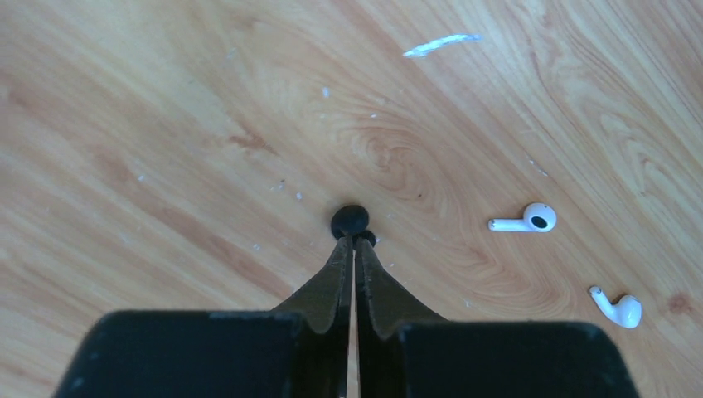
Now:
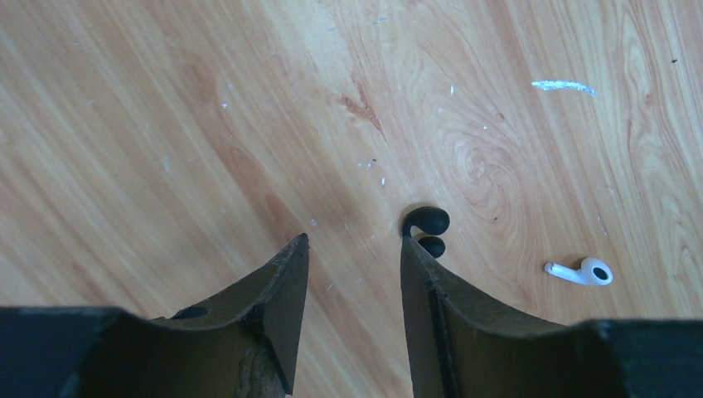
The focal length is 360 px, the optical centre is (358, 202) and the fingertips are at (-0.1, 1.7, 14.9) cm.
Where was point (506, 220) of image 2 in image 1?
[431, 194]
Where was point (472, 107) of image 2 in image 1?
[353, 101]
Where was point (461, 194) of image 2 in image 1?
[376, 184]
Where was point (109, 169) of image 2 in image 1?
[88, 254]
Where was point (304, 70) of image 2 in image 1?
[187, 126]
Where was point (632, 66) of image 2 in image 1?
out of view
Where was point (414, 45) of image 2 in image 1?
[271, 65]
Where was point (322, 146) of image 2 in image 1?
[232, 184]
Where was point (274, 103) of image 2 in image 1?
[177, 163]
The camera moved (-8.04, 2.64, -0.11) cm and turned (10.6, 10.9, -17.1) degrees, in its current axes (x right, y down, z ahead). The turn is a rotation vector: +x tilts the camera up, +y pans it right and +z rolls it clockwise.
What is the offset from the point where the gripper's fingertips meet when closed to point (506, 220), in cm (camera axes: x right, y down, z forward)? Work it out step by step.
Same point in image 1: (431, 194)
Lens distortion: small
Without the rotation = (431, 194) rotated by (-10.6, -10.9, 17.1) degrees = (352, 272)
Parallax in x = 352 − 506 = -154 px
Pixels from centre = 352 − 358 = -6 px
Depth = (focal length × move right − pixels from centre × move ahead) ÷ parallax = (360 × (-8.04) − (-6) × (-0.11)) ÷ (-154) = (-2894.4 − 0.66) ÷ (-154) = -2895.06 ÷ (-154) = 18.8 cm
Right of the camera = (x − centre x) × depth ÷ focal length = (506 − 358) × 18.8 ÷ 360 = 7.7 cm
Down from the camera = (y − centre y) × depth ÷ focal length = (220 − 202) × 18.8 ÷ 360 = 0.9 cm
From the fingertips = (right, down, depth) − fingertips = (7.7, 0.9, 18.8) − (-0.1, 1.7, 14.9) = (7.8, -0.8, 3.9) cm
Would closing now pinch that exact spot? no
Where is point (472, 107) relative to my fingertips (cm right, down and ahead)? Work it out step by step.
Same point in image 1: (353, 101)
Lens distortion: small
Without the rotation = (353, 101) rotated by (-10.6, -10.9, 17.1) degrees = (306, 161)
Parallax in x = 306 − 472 = -166 px
Pixels from centre = 306 − 358 = -52 px
Depth = (focal length × move right − pixels from centre × move ahead) ÷ parallax = (360 × (-8.04) − (-52) × (-0.11)) ÷ (-166) = (-2894.4 − 5.72) ÷ (-166) = -2900.12 ÷ (-166) = 17.5 cm
Right of the camera = (x − centre x) × depth ÷ focal length = (472 − 358) × 17.5 ÷ 360 = 5.5 cm
Down from the camera = (y − centre y) × depth ÷ focal length = (107 − 202) × 17.5 ÷ 360 = -4.6 cm
From the fingertips = (right, down, depth) − fingertips = (5.5, -4.6, 17.5) − (-0.1, 1.7, 14.9) = (5.6, -6.3, 2.6) cm
Would closing now pinch that exact spot? no
